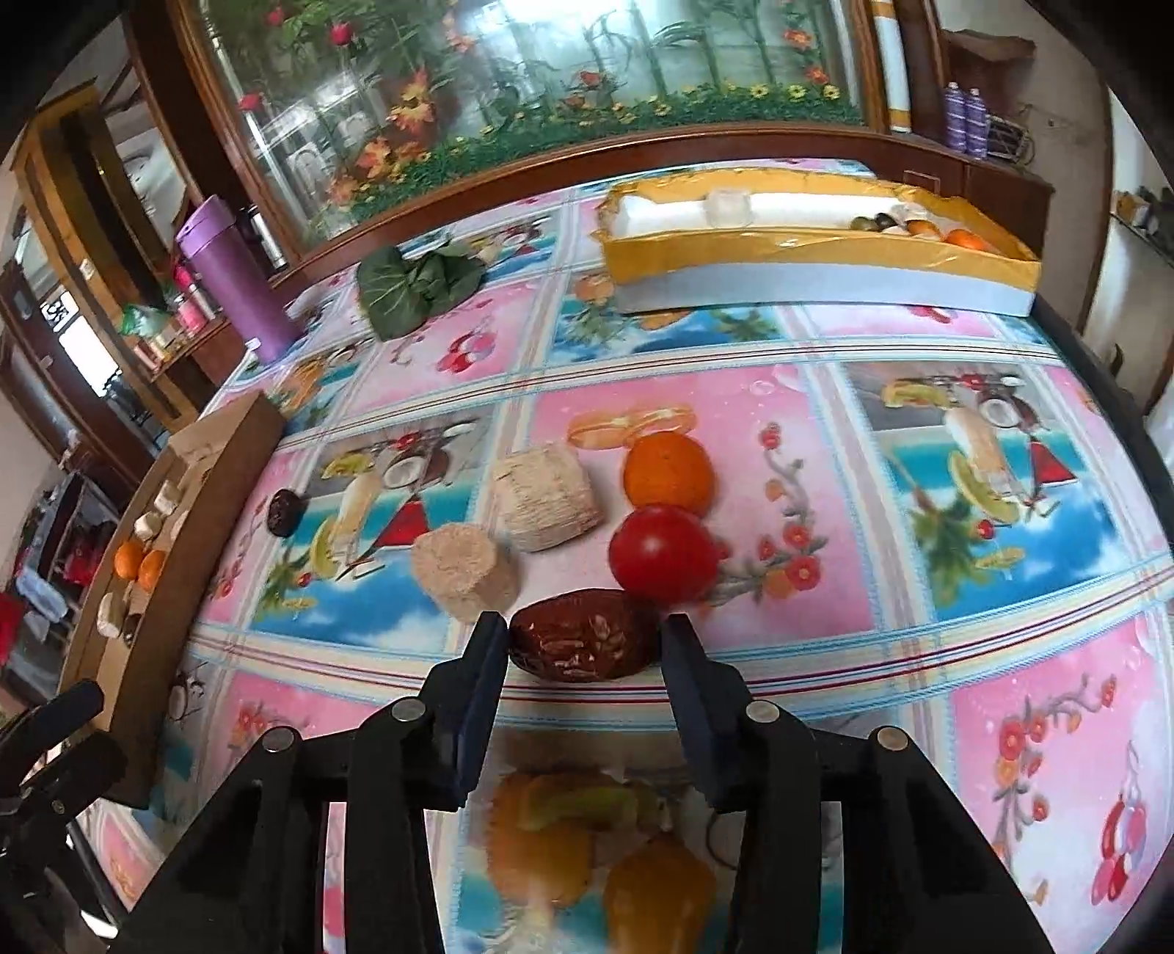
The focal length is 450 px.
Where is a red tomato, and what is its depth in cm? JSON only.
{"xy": [662, 555], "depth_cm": 12.2}
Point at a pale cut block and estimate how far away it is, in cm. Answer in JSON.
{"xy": [458, 564], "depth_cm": 14.3}
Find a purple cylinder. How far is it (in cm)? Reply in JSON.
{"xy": [263, 306], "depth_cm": 38.3}
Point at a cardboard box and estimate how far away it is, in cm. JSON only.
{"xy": [218, 459], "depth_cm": 22.2}
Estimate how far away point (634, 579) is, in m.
0.126
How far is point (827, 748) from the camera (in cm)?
6.6
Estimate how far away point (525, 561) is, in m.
0.161
